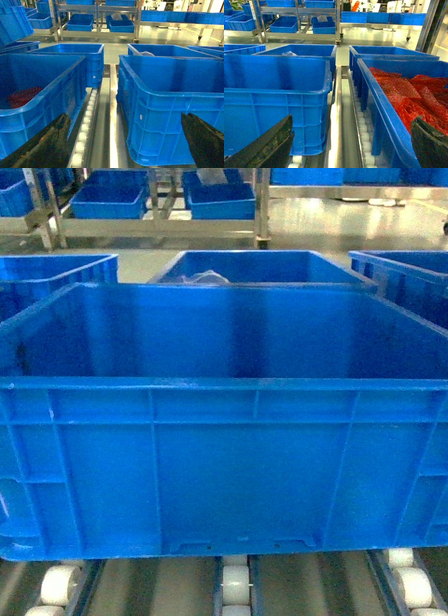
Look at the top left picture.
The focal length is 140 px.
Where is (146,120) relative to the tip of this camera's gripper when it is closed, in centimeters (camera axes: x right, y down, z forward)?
(4.4, 3.5, 14.0)

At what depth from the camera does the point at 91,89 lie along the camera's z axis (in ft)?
2.209

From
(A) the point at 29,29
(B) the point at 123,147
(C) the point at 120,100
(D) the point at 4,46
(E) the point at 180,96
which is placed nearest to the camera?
(E) the point at 180,96

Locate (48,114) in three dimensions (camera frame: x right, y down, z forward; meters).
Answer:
(-0.119, 0.049, 0.250)

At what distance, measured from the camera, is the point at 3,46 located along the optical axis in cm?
66.9

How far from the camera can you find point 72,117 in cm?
42.7

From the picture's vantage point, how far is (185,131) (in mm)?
99

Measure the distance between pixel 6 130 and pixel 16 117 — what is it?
2.0cm

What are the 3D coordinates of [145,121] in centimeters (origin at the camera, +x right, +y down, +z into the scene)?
(5.1, 5.9, 24.1)

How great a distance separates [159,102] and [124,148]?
0.633 feet

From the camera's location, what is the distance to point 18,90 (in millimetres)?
605

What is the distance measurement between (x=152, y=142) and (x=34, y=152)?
231 mm

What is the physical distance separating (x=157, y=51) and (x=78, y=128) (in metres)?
0.790

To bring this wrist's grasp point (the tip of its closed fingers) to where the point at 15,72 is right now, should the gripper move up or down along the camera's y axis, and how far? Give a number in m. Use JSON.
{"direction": "up", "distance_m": 0.084}

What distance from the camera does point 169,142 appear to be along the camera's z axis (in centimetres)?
26.0

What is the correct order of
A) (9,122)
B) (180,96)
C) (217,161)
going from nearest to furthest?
(217,161)
(9,122)
(180,96)

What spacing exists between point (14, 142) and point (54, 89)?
4.23 inches

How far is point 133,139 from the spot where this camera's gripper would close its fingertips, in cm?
21.5

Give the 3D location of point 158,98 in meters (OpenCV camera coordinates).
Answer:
(0.067, 0.018, 0.220)

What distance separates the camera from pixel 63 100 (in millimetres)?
324

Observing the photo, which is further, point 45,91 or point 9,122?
point 45,91

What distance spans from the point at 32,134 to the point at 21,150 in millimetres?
166

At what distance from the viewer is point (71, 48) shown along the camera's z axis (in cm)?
98.3

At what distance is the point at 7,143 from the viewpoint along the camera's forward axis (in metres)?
0.191

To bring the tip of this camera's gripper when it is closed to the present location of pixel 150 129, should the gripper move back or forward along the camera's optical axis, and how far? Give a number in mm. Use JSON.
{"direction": "forward", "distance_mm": 147}

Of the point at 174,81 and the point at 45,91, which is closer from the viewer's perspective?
the point at 45,91

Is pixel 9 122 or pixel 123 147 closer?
pixel 9 122
